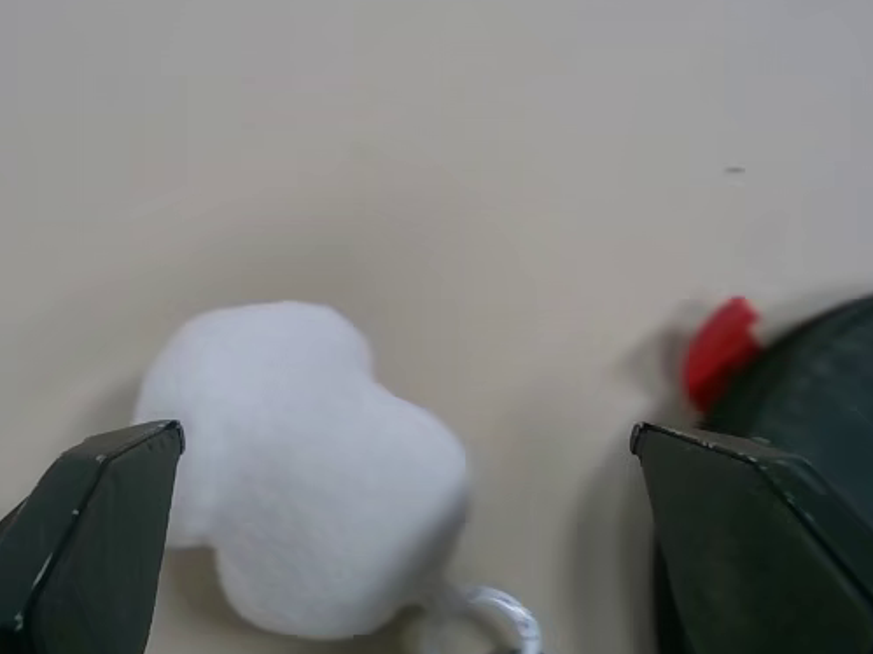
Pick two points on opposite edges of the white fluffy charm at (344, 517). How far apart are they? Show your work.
Real size ≈ 4.9 cm
Endpoints: (240, 615), (445, 425)
Size in the image = √((445 − 240)² + (615 − 425)²) = 280 px
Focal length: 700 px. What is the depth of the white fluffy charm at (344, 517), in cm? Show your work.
Distance from the camera = focal length × real size / size in the image = 700 × 4.9 / 280 = 12.3 cm
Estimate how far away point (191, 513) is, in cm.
11.2
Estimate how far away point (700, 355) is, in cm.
15.5
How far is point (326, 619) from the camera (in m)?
0.115
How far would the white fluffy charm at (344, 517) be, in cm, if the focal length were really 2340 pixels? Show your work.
Distance from the camera = focal length × real size / size in the image = 2340 × 4.9 / 280 = 41.0 cm
